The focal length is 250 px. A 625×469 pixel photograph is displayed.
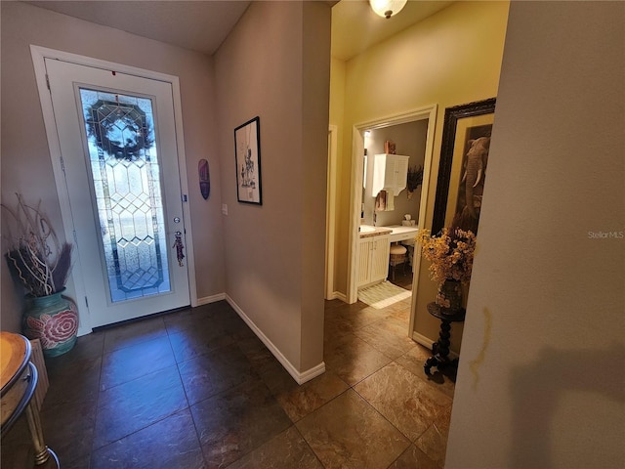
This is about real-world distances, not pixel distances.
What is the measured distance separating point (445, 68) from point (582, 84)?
165cm

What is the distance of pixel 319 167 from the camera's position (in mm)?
1543

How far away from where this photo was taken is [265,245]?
1988 mm

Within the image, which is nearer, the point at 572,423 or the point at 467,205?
the point at 572,423

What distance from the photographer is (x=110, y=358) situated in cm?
201

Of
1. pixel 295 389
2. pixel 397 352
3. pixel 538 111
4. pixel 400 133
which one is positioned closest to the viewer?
pixel 538 111

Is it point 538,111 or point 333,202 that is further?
point 333,202

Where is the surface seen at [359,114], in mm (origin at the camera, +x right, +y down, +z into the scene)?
(486, -1228, 2553)

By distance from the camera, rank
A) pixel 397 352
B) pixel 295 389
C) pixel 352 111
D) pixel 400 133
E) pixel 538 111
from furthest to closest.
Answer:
pixel 400 133 > pixel 352 111 > pixel 397 352 > pixel 295 389 > pixel 538 111

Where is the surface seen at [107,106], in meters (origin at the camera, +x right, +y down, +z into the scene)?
(-1.79, -1.12, 2.17)

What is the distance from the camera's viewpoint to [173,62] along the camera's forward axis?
2.37 meters

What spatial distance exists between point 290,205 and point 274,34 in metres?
1.08

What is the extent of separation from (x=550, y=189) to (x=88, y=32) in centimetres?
315

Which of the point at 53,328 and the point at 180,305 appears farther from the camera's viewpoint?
the point at 180,305

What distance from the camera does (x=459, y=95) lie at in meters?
1.78

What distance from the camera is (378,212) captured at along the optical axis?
3.81m

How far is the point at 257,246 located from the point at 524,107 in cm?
185

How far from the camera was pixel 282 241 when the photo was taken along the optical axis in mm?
1750

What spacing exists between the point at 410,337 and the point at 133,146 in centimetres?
314

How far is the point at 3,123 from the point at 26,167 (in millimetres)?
314

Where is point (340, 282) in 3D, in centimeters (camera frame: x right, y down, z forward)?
(35, 61, 315)

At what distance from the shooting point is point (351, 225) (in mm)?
2857

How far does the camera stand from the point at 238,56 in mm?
2039
